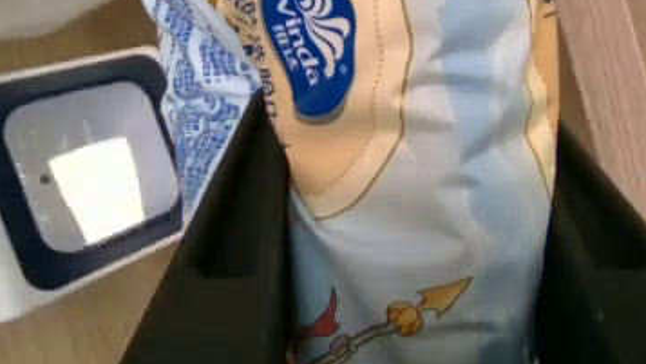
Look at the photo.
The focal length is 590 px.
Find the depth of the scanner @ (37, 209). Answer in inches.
about 9.3 in
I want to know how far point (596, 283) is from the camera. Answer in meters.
about 0.079 m
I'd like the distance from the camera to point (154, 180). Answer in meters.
about 0.267 m
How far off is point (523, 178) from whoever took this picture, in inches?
about 3.2 in
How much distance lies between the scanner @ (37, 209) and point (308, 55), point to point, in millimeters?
about 190 mm
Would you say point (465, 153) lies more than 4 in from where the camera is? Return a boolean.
false
